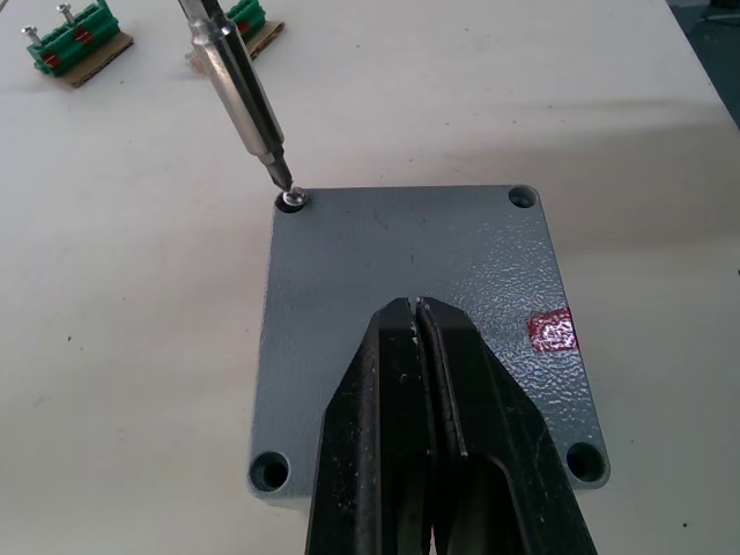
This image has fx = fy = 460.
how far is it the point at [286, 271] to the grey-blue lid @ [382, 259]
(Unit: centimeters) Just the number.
2.3
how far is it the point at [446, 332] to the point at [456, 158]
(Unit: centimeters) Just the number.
14.2
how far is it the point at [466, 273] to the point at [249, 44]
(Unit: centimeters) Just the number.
19.5
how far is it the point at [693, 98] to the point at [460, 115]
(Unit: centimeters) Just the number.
12.0
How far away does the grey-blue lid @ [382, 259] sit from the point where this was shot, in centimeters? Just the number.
11.0
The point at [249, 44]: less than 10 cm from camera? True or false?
false
